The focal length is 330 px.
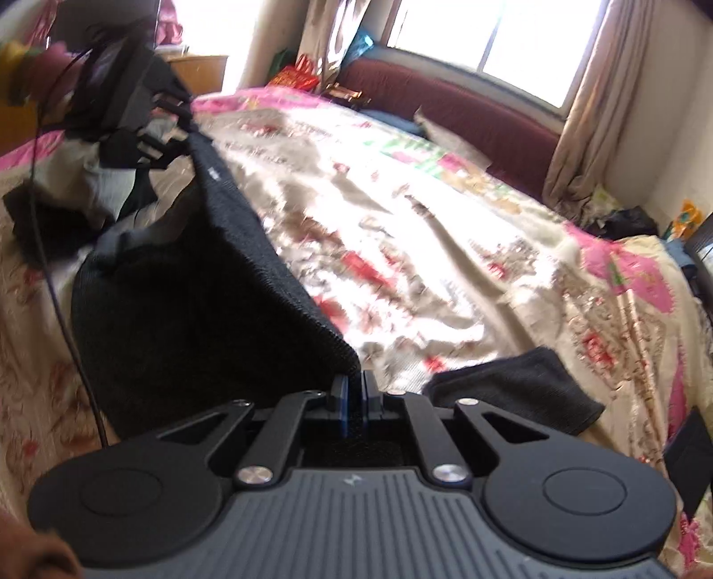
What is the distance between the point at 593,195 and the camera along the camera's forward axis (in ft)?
5.202

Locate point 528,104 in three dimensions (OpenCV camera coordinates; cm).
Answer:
(117.3, -131.0, 170.5)

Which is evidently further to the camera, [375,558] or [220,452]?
[220,452]

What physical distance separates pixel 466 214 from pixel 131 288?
70.3cm

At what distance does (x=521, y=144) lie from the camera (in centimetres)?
174.7

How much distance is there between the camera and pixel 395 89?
1.931 metres

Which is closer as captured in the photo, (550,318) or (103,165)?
(103,165)

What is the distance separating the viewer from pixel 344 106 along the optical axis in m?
1.867

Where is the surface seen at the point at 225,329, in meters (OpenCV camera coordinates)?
(-0.097, 0.022, 0.241)

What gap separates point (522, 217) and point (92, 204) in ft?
3.300

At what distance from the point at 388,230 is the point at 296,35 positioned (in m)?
2.563

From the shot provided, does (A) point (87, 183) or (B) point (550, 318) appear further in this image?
(B) point (550, 318)

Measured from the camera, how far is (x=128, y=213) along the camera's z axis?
410 millimetres

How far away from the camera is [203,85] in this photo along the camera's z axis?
1.295 meters

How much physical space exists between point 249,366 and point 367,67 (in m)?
2.421

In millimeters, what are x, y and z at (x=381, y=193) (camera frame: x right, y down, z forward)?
(60, -227, 676)

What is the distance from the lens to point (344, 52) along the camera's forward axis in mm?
1912

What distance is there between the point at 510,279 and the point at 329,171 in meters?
0.447

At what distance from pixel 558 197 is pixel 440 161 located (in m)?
1.217

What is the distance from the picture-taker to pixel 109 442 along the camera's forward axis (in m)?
0.192

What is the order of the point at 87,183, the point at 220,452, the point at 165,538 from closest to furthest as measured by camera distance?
the point at 165,538, the point at 220,452, the point at 87,183

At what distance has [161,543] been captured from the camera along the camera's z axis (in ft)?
0.114

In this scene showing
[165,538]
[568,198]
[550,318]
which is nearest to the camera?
[165,538]
